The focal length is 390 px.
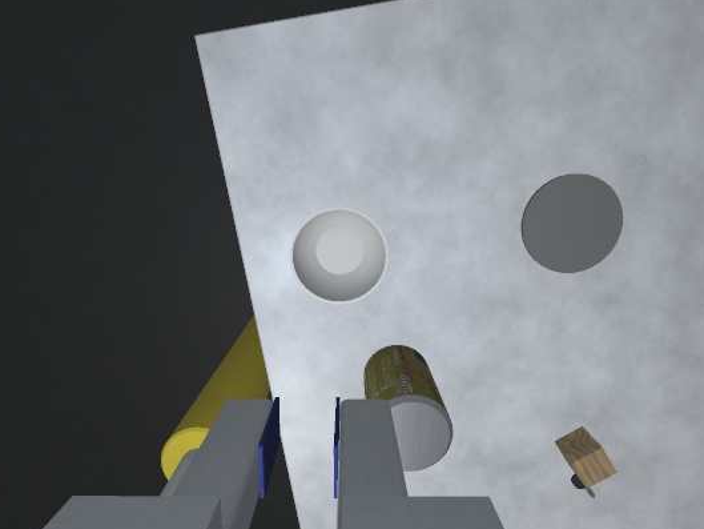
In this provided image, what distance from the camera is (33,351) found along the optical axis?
1.33 m

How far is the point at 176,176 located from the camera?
121.1 centimetres

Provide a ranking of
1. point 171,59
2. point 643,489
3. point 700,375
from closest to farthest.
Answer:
1. point 700,375
2. point 643,489
3. point 171,59

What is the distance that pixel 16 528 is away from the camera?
1.49 meters

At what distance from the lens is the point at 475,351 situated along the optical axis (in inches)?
17.54

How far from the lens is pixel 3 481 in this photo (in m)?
1.44

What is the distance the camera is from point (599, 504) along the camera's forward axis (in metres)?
0.49

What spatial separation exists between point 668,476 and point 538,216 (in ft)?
1.19

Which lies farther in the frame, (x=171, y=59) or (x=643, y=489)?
(x=171, y=59)

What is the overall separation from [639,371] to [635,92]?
30.2 centimetres

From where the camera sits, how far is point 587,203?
40.6 centimetres

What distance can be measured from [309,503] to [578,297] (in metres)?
0.40

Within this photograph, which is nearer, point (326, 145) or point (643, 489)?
point (326, 145)

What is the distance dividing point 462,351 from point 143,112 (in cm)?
119.0

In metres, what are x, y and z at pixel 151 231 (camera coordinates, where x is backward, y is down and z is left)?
(-1.248, -0.110, 0.648)

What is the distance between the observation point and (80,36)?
3.673ft

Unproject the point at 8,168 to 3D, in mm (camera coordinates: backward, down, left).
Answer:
(-1200, -302, 1074)
